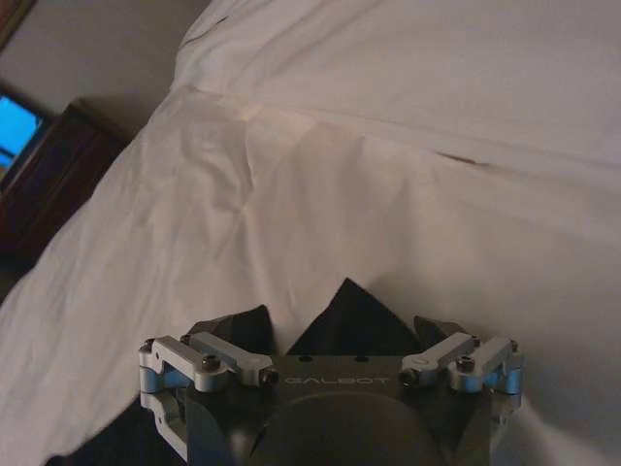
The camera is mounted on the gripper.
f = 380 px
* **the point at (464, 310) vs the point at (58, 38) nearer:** The point at (464, 310).
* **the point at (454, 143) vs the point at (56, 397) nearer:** The point at (454, 143).
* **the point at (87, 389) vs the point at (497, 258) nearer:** The point at (497, 258).
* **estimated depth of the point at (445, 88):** 20.2 cm.
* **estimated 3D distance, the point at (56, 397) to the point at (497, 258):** 59.8 cm.
